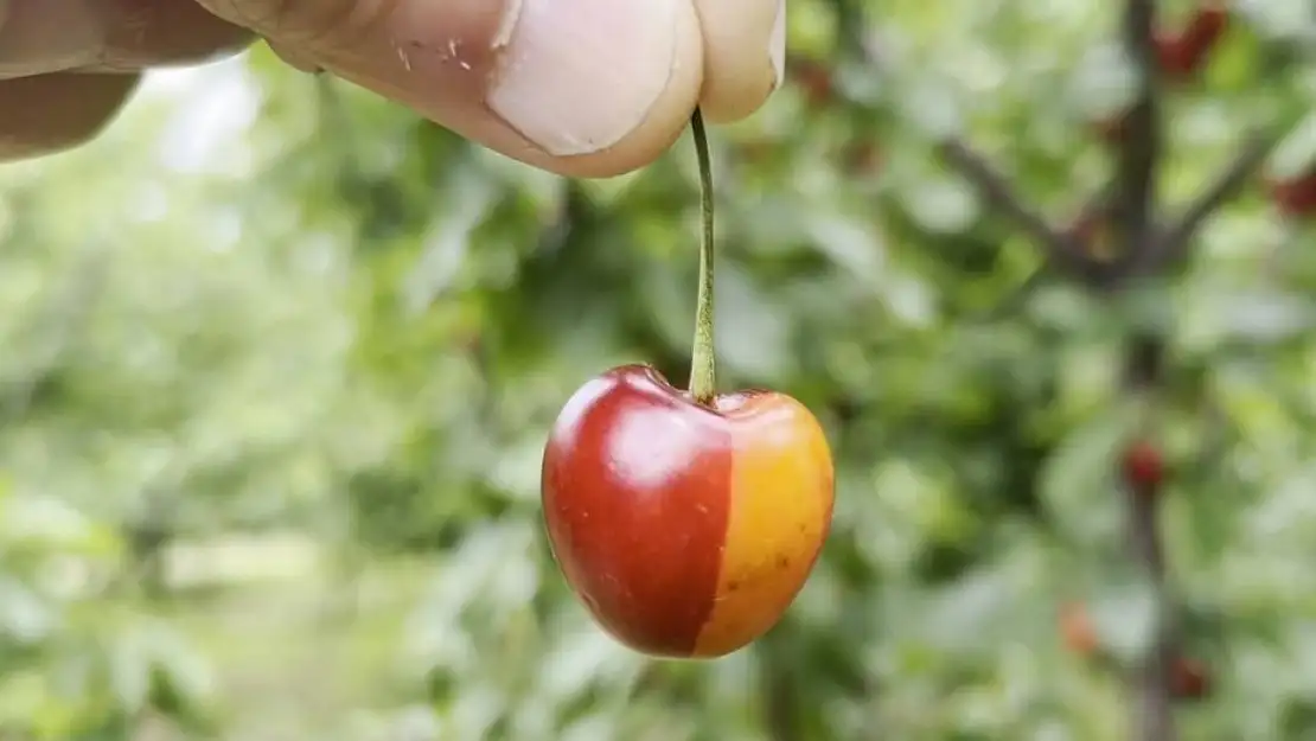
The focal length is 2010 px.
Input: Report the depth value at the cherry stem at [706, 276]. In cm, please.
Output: The depth is 15.3 centimeters.
